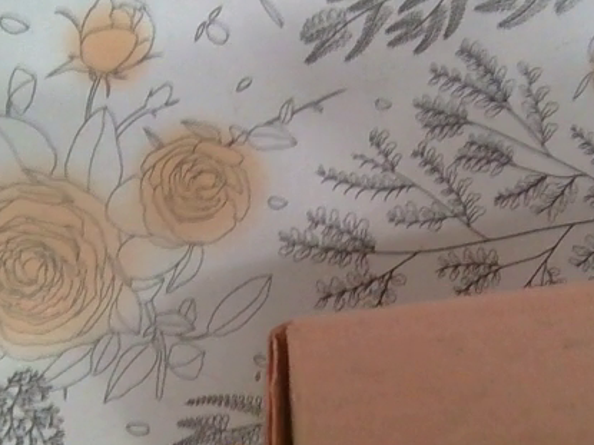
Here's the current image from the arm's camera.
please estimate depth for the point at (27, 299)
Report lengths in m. It's 0.129 meters away.
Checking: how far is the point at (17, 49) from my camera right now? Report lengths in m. 0.129 meters or so.
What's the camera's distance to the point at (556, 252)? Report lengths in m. The depth is 0.159 meters.
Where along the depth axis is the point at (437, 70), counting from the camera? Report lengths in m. 0.151 meters from the camera.
